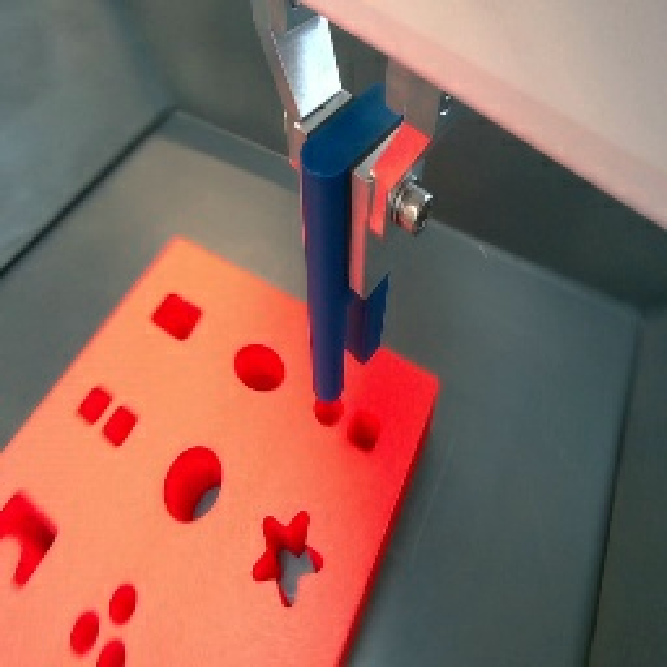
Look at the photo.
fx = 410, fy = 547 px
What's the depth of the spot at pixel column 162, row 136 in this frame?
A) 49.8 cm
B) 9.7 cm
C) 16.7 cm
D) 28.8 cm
A)
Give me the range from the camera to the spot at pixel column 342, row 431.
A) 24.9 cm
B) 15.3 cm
A)
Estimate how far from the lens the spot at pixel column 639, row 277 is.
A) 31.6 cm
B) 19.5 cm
A)
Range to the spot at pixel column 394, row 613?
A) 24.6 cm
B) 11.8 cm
A)
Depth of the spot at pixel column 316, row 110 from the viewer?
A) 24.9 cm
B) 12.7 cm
B)
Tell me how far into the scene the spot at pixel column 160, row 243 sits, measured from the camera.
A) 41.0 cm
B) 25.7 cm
A)
